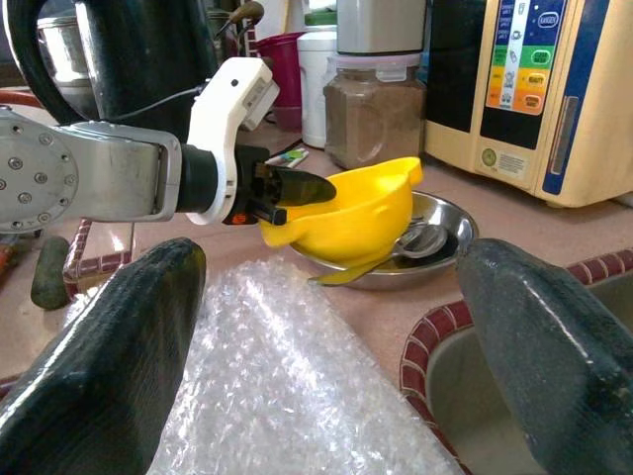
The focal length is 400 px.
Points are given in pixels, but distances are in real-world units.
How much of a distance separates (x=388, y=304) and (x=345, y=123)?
285 mm

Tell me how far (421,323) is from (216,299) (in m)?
0.140

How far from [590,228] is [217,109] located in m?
0.351

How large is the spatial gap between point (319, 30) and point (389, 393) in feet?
1.785

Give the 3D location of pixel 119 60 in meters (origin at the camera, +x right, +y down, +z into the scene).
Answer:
(-0.208, -0.183, 0.423)

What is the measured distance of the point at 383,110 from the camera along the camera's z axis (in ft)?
1.578

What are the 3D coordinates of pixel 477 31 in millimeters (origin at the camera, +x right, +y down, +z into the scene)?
(168, -206, 406)

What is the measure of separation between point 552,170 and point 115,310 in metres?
0.399

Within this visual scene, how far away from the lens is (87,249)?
381 millimetres

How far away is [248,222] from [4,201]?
5.59 inches

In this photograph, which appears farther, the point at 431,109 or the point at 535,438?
the point at 431,109

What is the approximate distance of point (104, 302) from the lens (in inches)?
2.63

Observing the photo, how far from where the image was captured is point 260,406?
0.157 metres

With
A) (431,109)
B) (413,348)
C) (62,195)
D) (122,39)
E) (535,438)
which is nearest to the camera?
(535,438)

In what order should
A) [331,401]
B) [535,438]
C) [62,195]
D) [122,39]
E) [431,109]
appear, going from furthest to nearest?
[431,109] → [122,39] → [62,195] → [331,401] → [535,438]

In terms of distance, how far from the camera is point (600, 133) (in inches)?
13.09

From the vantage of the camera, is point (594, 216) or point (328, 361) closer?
point (328, 361)

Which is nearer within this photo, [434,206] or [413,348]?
[413,348]

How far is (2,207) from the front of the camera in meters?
0.181

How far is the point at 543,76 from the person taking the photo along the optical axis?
1.154ft

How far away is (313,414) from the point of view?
15.0 centimetres

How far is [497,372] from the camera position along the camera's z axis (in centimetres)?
8.3

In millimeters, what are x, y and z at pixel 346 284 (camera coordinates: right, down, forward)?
(24, 40, 299)
